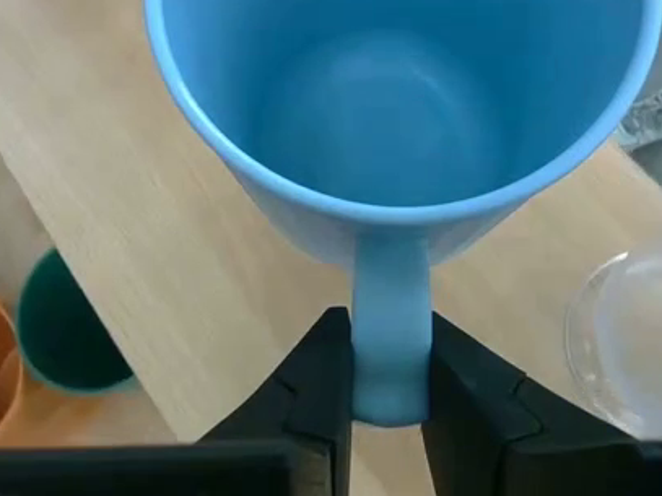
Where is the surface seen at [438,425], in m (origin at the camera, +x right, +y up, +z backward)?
(0.017, -0.029, -0.086)

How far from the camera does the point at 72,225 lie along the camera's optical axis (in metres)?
0.214

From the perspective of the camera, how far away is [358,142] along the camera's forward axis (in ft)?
0.480

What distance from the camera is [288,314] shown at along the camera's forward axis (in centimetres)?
19.6

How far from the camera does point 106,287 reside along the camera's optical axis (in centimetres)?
20.5

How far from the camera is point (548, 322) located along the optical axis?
0.187 metres

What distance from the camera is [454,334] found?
9.4cm

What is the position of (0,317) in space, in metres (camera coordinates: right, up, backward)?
(-0.173, -0.037, -0.282)

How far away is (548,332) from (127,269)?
0.158 meters

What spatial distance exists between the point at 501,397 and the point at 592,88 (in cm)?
5.6

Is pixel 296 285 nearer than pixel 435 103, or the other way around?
pixel 435 103

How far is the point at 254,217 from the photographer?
208 millimetres

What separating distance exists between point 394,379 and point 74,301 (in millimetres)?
237

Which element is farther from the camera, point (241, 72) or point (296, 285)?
point (296, 285)

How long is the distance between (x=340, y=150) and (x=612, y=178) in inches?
4.60

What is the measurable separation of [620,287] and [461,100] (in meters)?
0.096

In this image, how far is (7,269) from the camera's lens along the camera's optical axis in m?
0.370

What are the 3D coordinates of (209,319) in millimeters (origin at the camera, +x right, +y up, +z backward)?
(-45, -26, -198)

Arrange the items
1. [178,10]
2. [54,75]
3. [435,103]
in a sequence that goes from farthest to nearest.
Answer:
[54,75] → [435,103] → [178,10]

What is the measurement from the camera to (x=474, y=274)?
19.4 cm

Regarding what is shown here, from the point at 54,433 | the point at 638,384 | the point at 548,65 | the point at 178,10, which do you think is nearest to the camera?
the point at 178,10

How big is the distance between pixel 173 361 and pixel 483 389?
0.482 feet

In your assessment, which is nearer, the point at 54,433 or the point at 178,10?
the point at 178,10
